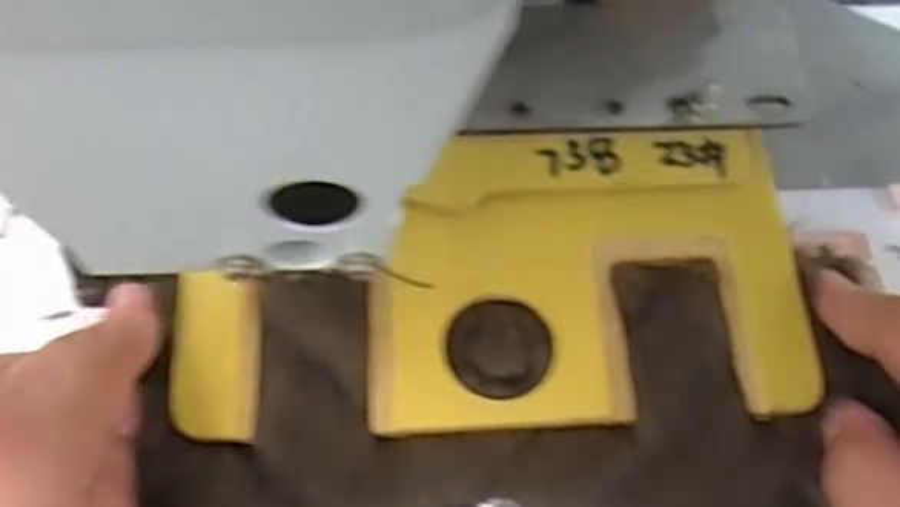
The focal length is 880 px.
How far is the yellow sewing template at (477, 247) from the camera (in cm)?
26.0
